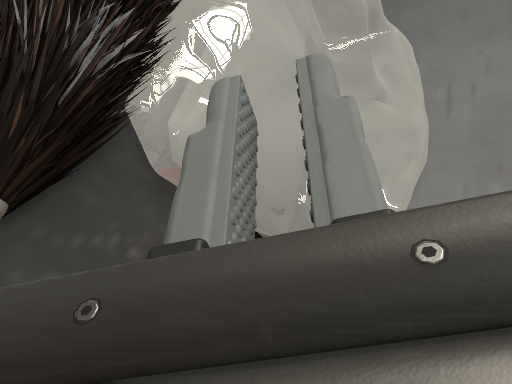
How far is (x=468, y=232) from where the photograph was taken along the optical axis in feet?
0.19

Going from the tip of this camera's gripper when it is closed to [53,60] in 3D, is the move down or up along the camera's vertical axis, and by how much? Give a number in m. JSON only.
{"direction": "up", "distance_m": 0.038}

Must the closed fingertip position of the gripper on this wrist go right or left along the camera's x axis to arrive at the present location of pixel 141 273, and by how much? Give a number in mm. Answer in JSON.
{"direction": "left", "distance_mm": 25}

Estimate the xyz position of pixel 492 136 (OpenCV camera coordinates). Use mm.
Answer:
(272, -64, 518)

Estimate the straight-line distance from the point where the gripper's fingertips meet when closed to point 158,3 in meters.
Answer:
0.20

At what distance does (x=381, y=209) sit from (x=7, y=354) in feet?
0.22

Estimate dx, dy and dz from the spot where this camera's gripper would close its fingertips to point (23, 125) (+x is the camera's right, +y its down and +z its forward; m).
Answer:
(-0.127, -0.002, 0.084)

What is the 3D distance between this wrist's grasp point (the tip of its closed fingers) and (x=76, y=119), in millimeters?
149

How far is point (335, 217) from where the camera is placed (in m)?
0.09

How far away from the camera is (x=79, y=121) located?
9.96 inches

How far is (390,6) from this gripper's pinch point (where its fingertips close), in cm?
66.6

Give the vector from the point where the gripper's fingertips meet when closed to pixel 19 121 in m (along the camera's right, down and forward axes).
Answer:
(-0.128, -0.003, 0.082)

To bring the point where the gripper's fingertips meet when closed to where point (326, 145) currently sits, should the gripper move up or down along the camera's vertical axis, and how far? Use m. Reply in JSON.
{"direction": "down", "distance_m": 0.022}

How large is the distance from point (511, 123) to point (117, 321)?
55.8 centimetres

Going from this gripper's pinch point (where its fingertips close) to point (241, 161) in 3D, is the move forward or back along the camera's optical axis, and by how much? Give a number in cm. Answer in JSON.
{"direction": "back", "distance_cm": 3.0}

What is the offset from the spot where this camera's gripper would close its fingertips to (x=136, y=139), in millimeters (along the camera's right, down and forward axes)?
(-99, -8, 200)

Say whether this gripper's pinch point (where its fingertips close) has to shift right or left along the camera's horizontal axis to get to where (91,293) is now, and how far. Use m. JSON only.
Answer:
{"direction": "left", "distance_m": 0.033}

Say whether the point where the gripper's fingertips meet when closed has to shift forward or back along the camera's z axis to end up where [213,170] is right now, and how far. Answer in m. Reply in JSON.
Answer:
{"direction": "back", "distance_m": 0.041}

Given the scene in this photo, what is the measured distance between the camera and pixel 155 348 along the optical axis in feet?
0.20
